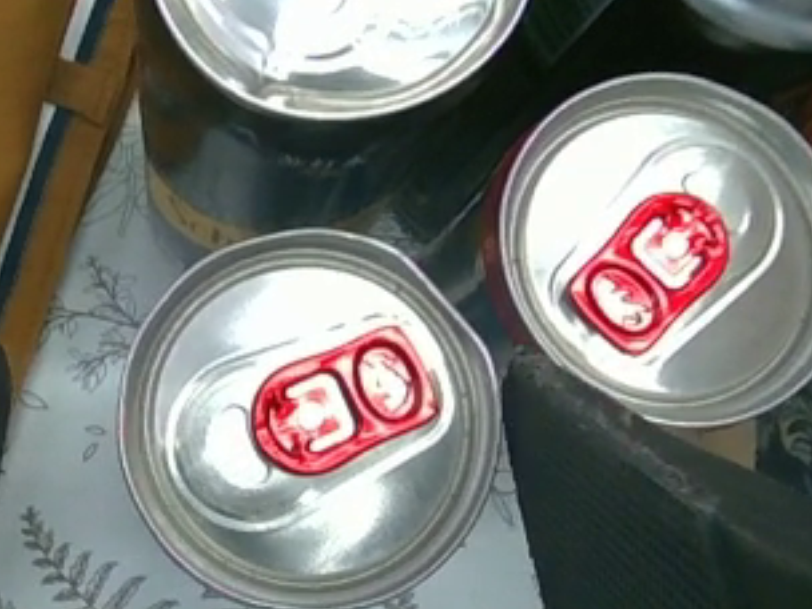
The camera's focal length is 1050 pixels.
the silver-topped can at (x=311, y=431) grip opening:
0.05 m
